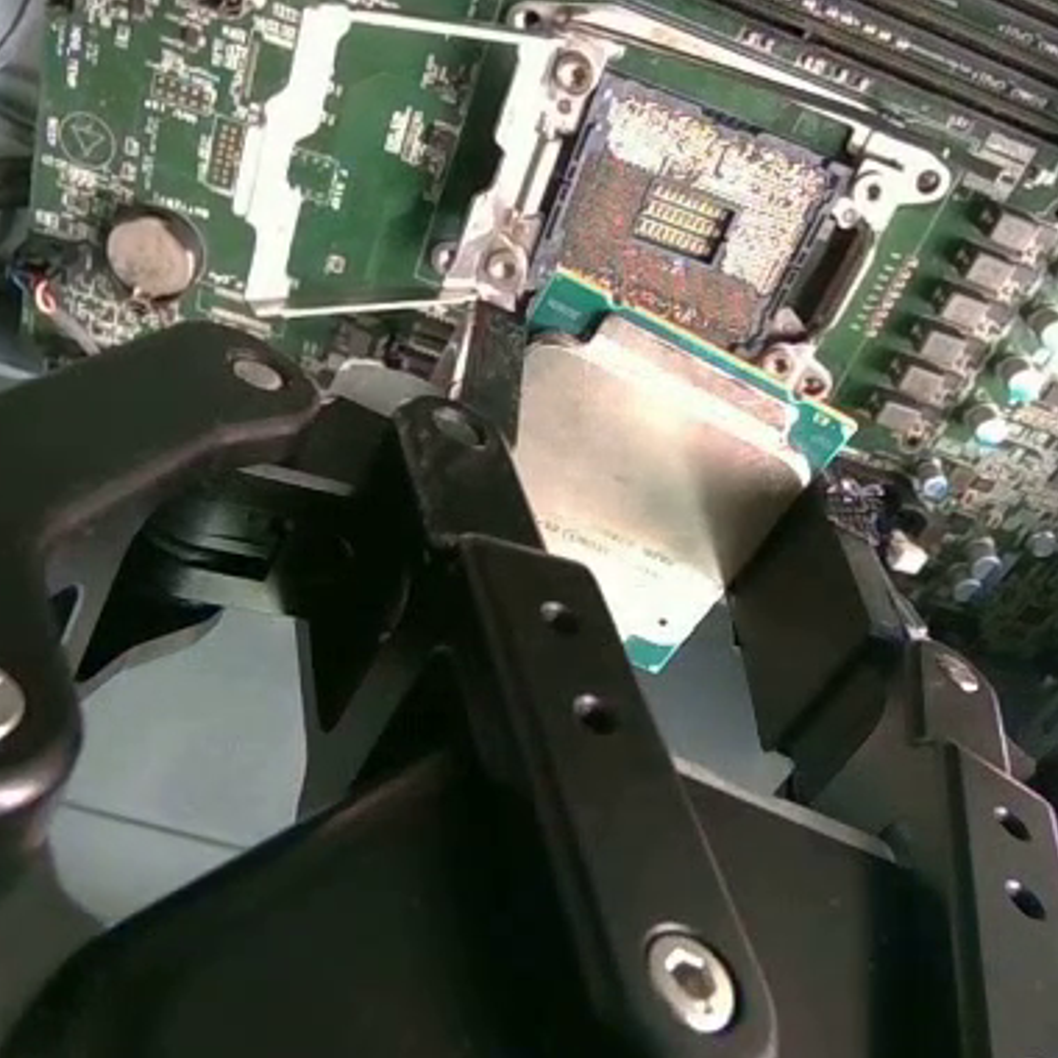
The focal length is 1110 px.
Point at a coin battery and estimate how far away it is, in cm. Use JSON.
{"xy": [154, 254], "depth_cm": 25.5}
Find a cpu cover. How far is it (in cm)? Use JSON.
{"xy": [371, 154], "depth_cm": 24.6}
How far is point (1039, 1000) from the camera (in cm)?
7.7
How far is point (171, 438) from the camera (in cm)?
9.2
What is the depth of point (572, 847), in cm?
6.9
